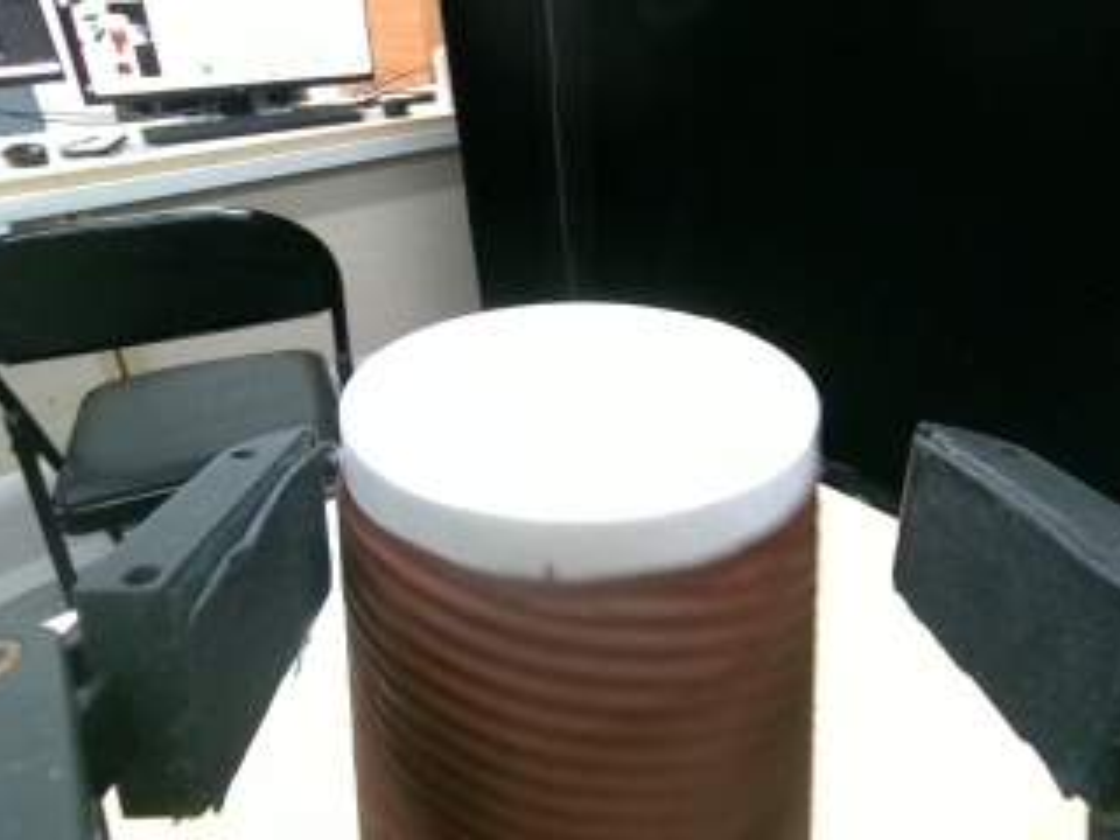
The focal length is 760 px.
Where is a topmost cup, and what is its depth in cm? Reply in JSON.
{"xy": [579, 568], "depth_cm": 8.5}
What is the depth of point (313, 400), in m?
1.17
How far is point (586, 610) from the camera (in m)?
0.09
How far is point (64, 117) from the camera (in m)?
1.62
